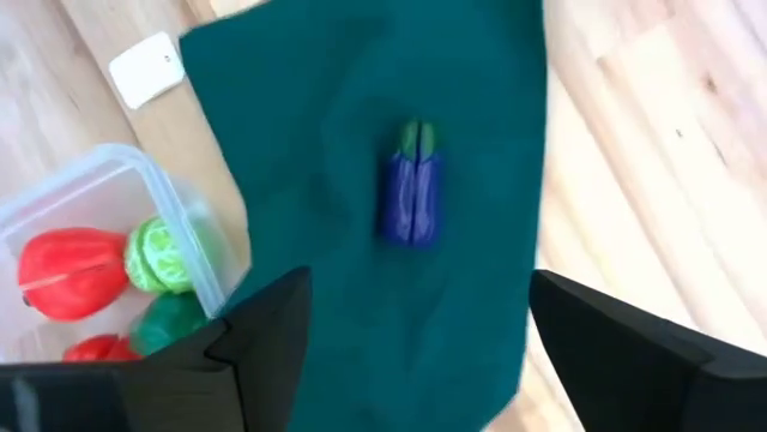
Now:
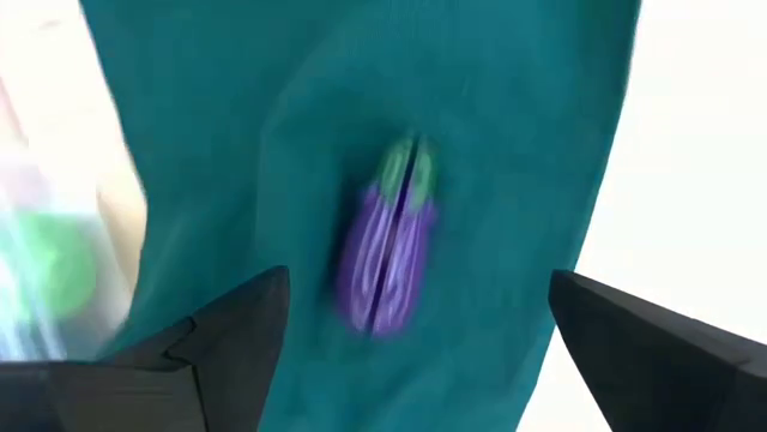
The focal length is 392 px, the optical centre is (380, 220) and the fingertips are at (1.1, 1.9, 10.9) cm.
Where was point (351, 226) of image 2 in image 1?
[387, 185]
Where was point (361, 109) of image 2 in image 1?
[381, 109]
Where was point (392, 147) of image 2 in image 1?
[405, 127]
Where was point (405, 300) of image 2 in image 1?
[431, 222]
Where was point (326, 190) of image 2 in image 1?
[367, 163]
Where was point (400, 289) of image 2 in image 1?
[427, 214]
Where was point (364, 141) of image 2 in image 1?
[386, 129]
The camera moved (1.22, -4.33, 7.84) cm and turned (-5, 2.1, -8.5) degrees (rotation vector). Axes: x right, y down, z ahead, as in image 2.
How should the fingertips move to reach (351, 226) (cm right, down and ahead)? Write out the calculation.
Match in image 1: (387, 185)
Lens distortion: small
Without the rotation = (387, 185) rotated by (5, -2.1, 8.5) degrees = (380, 151)
Disparity in y = 151 − 226 = -75 px
Pixels from centre = 151 − 220 = -69 px
Depth = (focal length × move down − pixels from centre × move ahead) / disparity = (392 × (-4.33) − (-69) × 7.84) / (-75) = (-1697.36 − (-540.96)) / (-75) = -1156.4 / (-75) = 15.4 cm
Right of the camera = (x − centre x) × depth / focal length = (351 − 380) × 15.4 / 392 = -1.1 cm
Down from the camera = (y − centre y) × depth / focal length = (226 − 220) × 15.4 / 392 = 0.2 cm
From the fingertips = (right, down, depth) − fingertips = (-1.1, 0.2, 15.4) − (1.1, 1.9, 10.9) = (-2.2, -1.7, 4.5) cm
Is that point where the fingertips would close? no
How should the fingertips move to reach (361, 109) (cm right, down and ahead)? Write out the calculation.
Match in image 1: (381, 109)
Lens distortion: small
Without the rotation = (381, 109) rotated by (5, -2.1, 8.5) degrees = (386, 72)
Disparity in y = 72 − 109 = -37 px
Pixels from centre = 72 − 220 = -148 px
Depth = (focal length × move down − pixels from centre × move ahead) / disparity = (392 × (-4.33) − (-148) × 7.84) / (-37) = (-1697.36 − (-1160.32)) / (-37) = -537.04 / (-37) = 14.5 cm
Right of the camera = (x − centre x) × depth / focal length = (361 − 380) × 14.5 / 392 = -0.7 cm
Down from the camera = (y − centre y) × depth / focal length = (109 − 220) × 14.5 / 392 = -4.1 cm
From the fingertips = (right, down, depth) − fingertips = (-0.7, -4.1, 14.5) − (1.1, 1.9, 10.9) = (-1.8, -6.0, 3.6) cm
Is that point where the fingertips would close? no
